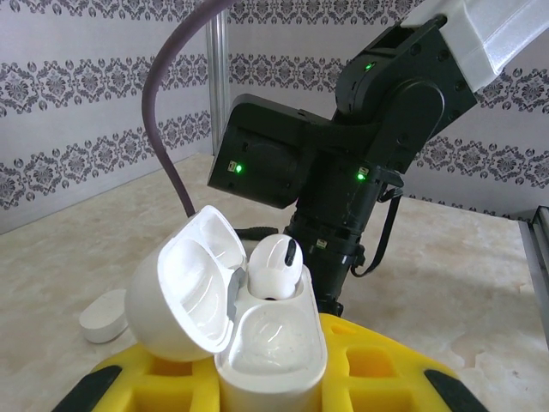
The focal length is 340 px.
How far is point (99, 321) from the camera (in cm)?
32.9
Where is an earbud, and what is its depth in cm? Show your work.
Location: (275, 263)
Endpoints: (248, 265), (302, 268)
Apparent size = sqrt((302 - 248)^2 + (268 - 265)^2) = 54 px
True size: about 1.5 cm
Depth = focal length * true size / apparent size = 340 * 1.5 / 54 = 9.4 cm
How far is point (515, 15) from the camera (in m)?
0.19
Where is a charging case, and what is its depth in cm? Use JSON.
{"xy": [274, 352], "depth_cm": 6.5}
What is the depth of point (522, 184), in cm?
63.0
